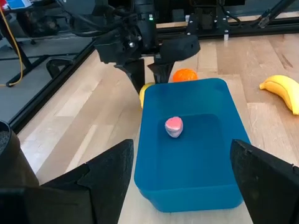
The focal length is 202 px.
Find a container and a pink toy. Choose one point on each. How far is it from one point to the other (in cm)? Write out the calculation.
Container: pixel (188, 155), depth ≈ 29.5 cm
Pink toy: pixel (174, 126), depth ≈ 30.9 cm
Offset in the image plane ≈ 4.5 cm
Depth offset = 30.9 - 29.5 = 1.4 cm
Straight-line distance = √(offset in the image plane² + depth offset²) = √(4.5² + 1.4²) = 4.7 cm
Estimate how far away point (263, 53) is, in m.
0.500
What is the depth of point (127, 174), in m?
0.092
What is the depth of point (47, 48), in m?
3.297
